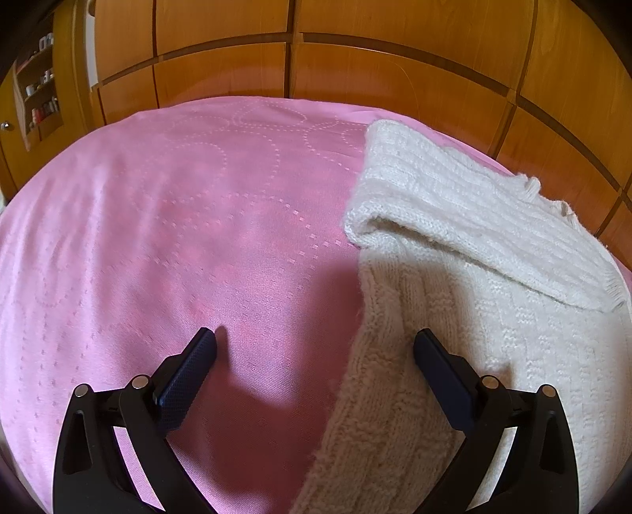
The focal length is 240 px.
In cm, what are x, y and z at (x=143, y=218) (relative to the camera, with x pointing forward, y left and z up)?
(16.0, 14.3, 3.6)

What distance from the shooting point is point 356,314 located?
12.0cm

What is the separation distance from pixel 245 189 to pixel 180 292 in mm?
100

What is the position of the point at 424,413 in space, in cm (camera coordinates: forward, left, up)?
(8.5, -4.7, -6.7)

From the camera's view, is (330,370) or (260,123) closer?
(330,370)

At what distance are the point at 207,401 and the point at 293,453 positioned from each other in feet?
0.152

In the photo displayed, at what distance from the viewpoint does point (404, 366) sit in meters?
0.100

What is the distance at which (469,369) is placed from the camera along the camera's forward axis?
0.240 ft

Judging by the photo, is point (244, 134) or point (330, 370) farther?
point (244, 134)

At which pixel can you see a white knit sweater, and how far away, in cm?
(454,316), 11.3 cm

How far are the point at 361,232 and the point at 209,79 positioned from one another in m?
0.469

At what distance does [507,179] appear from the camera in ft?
0.717

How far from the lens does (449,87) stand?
260mm

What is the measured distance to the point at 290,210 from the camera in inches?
6.71

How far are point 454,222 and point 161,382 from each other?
175 mm

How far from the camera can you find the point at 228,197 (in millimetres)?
179

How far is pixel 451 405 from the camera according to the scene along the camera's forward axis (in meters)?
0.069

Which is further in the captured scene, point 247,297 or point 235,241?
point 235,241

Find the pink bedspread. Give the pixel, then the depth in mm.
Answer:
(178, 222), 161 mm
